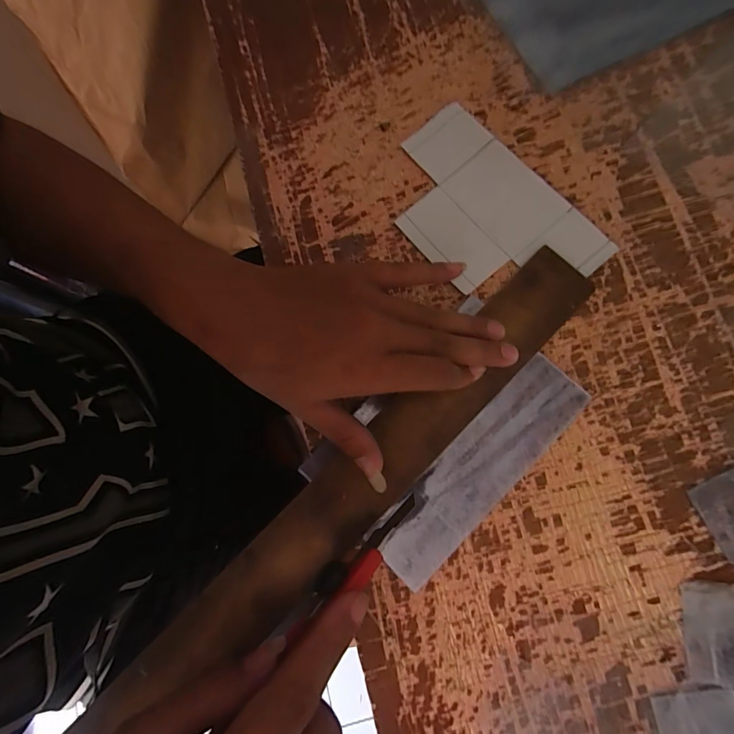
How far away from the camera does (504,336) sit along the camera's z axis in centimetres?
27.1

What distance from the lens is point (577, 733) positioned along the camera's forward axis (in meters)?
0.231

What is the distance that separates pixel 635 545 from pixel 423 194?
279 millimetres

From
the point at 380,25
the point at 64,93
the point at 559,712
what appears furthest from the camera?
the point at 64,93

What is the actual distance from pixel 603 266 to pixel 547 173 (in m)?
0.084

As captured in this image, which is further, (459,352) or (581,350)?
(581,350)

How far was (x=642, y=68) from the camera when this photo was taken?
1.051 ft

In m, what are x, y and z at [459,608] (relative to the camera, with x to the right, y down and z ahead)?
(0.058, 0.150, 0.248)

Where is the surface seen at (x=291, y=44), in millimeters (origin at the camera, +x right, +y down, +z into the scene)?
(-65, -279, 346)

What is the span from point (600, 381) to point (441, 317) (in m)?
0.121

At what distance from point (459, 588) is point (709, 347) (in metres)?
0.236

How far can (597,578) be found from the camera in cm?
24.8

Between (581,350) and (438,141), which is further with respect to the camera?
(438,141)

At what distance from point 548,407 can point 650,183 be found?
0.192 metres

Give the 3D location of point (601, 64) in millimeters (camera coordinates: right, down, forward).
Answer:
(188, -242, 319)

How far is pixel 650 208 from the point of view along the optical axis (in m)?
0.297

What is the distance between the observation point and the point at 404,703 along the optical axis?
0.239 m

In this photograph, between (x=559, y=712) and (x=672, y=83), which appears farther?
(x=672, y=83)

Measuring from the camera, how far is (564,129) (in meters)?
0.311

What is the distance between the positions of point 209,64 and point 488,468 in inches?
36.42

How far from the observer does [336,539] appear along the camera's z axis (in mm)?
252

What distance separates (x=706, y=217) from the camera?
11.64 inches

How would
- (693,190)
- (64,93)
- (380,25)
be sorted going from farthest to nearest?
(64,93), (380,25), (693,190)
